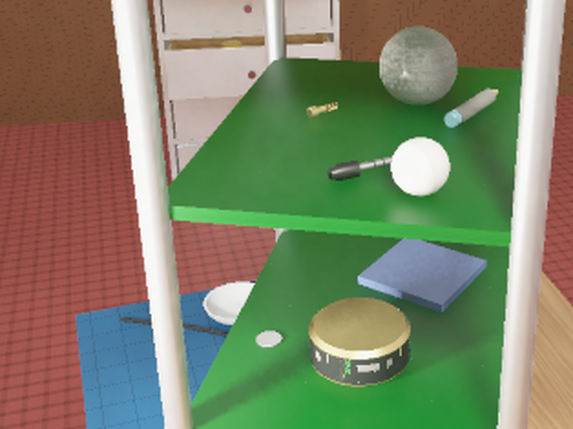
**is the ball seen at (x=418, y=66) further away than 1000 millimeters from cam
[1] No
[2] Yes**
1

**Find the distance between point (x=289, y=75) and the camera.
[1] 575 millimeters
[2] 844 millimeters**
2

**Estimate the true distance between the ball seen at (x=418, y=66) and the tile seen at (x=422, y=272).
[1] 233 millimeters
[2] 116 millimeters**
1

